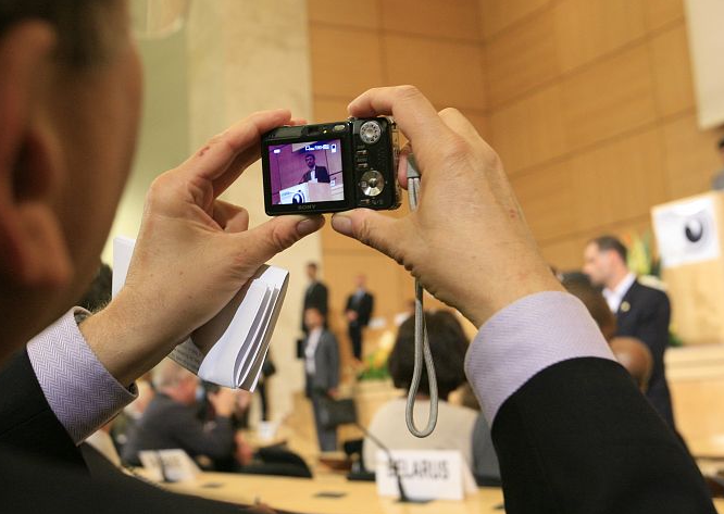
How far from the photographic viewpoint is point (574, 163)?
36.0ft

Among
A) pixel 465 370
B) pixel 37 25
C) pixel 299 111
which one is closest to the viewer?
pixel 37 25

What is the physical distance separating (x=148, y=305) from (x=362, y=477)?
248cm

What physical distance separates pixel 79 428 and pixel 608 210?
1014cm

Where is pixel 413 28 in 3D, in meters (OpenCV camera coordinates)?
(0.67, -2.98, 12.00)

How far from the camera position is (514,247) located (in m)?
0.73

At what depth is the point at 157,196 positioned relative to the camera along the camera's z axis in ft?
3.23

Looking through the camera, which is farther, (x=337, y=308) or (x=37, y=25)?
(x=337, y=308)

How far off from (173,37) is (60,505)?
470 inches

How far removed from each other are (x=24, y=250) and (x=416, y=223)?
1.70 feet

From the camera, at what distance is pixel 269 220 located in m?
1.01

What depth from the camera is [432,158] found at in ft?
2.62

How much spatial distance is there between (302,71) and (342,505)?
29.6 ft

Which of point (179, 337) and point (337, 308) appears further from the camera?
point (337, 308)

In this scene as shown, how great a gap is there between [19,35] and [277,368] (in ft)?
34.0

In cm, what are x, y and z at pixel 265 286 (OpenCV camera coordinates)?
(-10, 3, 98)

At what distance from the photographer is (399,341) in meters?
3.14

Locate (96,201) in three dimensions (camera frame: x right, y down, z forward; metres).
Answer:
(-0.10, -0.02, 0.36)

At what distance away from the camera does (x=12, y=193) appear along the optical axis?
315 millimetres

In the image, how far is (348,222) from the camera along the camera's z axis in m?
0.92

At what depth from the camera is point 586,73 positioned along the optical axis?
10.9 m

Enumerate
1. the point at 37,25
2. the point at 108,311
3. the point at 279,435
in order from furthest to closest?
1. the point at 279,435
2. the point at 108,311
3. the point at 37,25

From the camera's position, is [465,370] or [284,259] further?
[284,259]
